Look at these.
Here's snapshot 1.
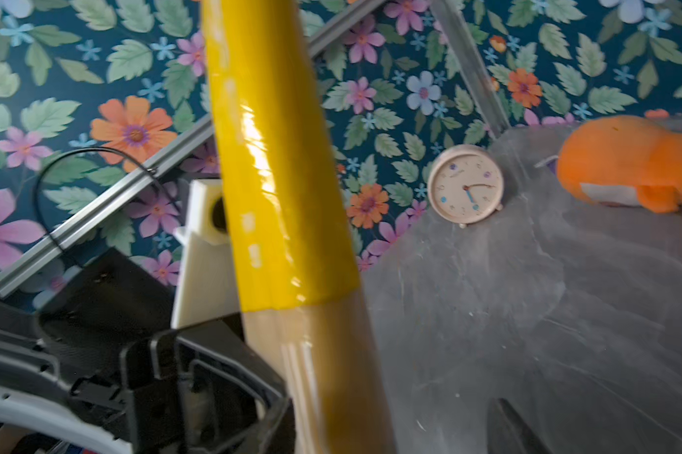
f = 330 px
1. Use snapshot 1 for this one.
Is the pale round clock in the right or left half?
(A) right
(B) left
A
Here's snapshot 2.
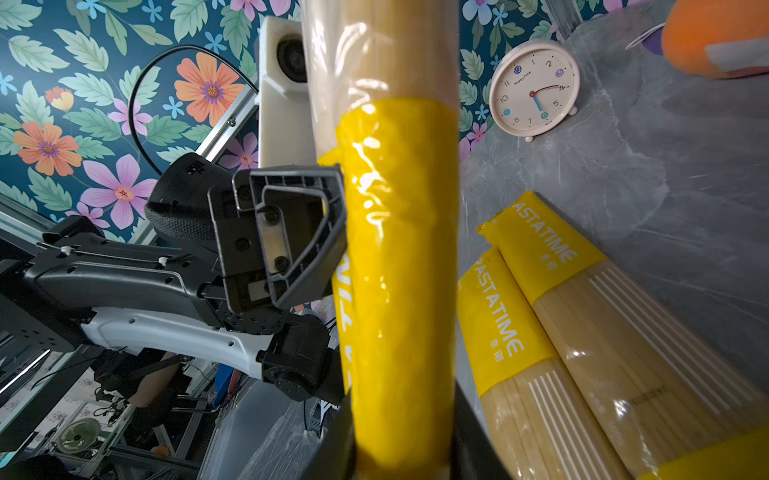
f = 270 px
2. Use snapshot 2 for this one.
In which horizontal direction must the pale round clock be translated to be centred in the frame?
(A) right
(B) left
B
